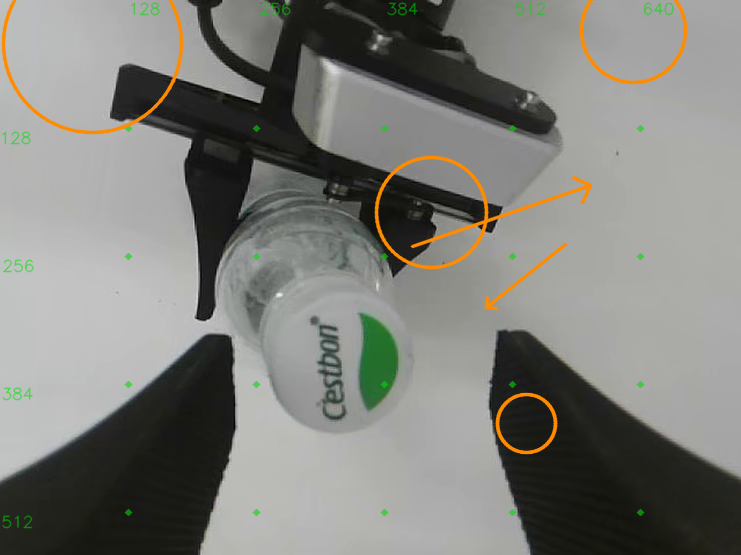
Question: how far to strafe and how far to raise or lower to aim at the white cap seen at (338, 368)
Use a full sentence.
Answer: Pointing the fingers straight at the white cap seen at (338, 368) calls for a shift of 0.6 cm to the left and 0.7 cm up.

